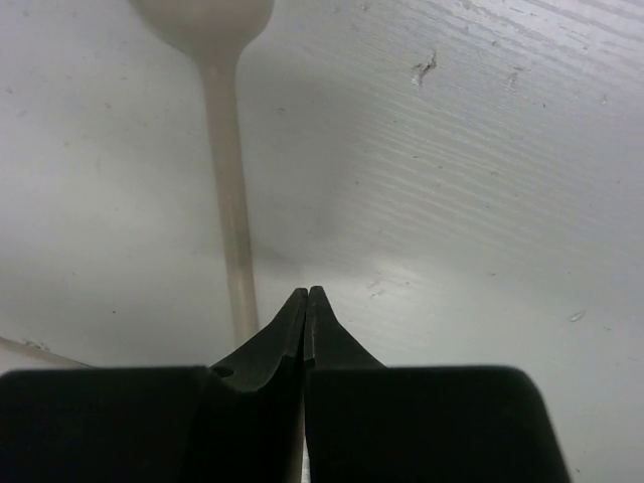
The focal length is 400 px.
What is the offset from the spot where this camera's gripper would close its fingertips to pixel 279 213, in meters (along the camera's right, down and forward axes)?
(-0.013, -0.031, 0.009)

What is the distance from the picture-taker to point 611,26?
0.401ft

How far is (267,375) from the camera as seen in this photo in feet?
0.231

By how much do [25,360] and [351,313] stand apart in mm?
171

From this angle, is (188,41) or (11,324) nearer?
(188,41)

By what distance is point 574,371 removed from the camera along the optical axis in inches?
7.05

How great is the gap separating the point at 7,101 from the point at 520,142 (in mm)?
189

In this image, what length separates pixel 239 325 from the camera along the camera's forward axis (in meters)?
0.183

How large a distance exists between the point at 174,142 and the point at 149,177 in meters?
0.019

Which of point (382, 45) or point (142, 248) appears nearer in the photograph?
point (382, 45)

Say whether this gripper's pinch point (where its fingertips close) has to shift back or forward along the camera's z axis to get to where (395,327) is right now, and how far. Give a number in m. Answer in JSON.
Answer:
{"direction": "forward", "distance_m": 0.028}

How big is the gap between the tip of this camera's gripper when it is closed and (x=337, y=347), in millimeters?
62

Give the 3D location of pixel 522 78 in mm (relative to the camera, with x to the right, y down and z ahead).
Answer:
(66, -55, 130)

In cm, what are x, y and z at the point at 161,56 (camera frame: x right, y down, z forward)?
(-5.6, -6.5, 13.7)

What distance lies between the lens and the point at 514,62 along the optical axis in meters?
0.129

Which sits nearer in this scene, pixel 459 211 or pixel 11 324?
pixel 459 211

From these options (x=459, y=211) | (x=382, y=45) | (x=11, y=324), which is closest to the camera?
(x=382, y=45)

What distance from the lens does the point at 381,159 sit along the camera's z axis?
0.146m

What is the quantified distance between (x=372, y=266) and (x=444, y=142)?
0.056m

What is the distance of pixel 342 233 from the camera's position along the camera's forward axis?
16.0 centimetres

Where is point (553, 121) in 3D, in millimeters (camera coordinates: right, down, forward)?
(79, -42, 135)

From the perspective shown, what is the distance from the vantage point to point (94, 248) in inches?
6.77

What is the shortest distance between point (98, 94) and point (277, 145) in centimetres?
6.8

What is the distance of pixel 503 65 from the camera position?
0.424ft

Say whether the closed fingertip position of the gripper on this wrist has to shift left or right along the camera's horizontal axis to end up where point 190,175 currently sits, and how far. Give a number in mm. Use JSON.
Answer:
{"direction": "left", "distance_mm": 47}

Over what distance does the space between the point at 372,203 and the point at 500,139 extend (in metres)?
0.050

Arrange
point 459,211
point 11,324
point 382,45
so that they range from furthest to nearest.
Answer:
point 11,324
point 459,211
point 382,45
